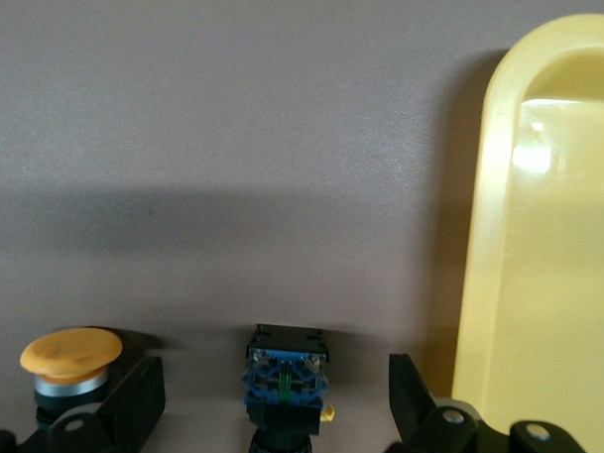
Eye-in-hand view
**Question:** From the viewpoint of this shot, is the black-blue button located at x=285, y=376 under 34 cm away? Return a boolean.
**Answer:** True

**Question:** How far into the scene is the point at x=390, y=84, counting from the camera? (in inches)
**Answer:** The camera is 6.8 in from the point at x=390, y=84.

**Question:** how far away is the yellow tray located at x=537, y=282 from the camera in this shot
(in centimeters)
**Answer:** The yellow tray located at x=537, y=282 sits about 18.3 cm away.

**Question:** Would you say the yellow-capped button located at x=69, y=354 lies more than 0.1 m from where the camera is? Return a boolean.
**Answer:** True

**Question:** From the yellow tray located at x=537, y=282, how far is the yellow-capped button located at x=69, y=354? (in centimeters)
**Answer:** Best guess: 21.4 cm.

